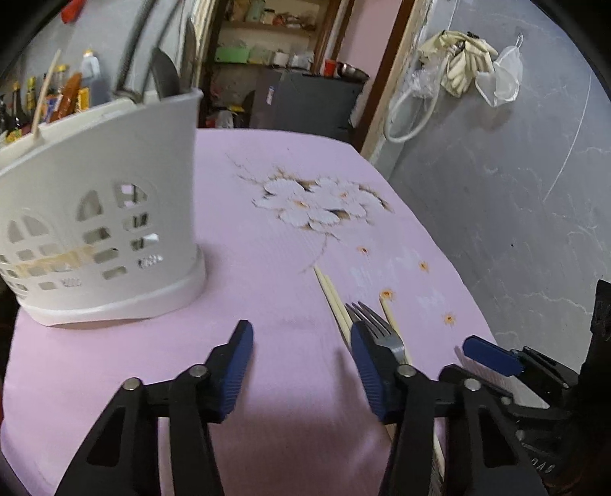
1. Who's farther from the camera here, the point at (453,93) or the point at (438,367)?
The point at (453,93).
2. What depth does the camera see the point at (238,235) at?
20.4 centimeters.
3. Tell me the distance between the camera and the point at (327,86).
89.3 centimeters.
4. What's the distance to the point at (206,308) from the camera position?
14.9 centimeters.
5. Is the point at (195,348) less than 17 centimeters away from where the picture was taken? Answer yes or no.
Yes.
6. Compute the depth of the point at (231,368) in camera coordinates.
8.3 centimeters.
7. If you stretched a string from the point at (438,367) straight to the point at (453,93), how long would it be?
83.1 centimeters.
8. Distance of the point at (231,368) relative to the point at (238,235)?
14.1 centimeters.
